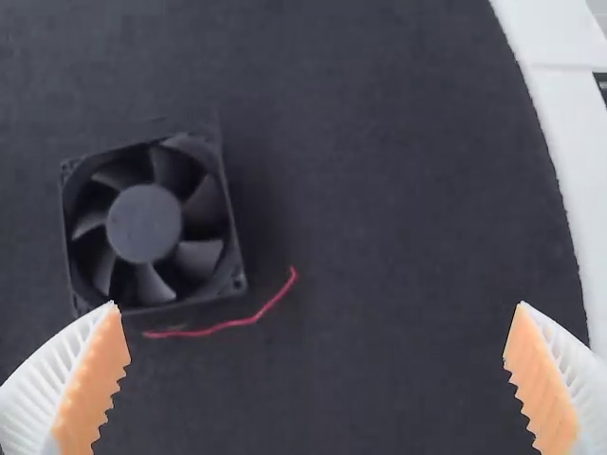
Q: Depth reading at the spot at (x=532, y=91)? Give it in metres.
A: ~0.344 metres
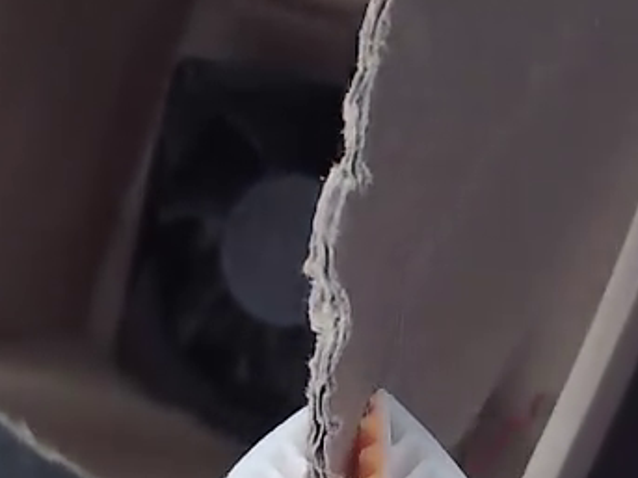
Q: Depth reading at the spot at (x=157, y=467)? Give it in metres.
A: ~0.245 metres
